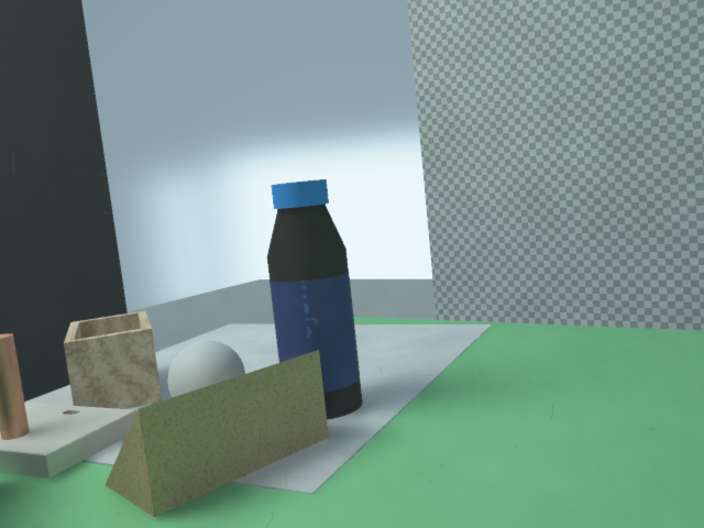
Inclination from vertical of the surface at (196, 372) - 26°
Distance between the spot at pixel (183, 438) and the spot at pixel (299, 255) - 10.9 centimeters
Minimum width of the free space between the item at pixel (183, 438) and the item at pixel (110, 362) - 8.9 centimeters
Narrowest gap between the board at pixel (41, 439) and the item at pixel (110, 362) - 0.7 centimeters
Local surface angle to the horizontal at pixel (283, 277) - 89°
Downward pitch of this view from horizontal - 7°
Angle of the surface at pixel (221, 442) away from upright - 0°
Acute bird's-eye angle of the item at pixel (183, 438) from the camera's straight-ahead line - 47°
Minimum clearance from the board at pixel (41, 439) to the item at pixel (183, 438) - 3.4 centimeters
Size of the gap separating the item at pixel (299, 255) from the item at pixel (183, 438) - 0.7 centimeters
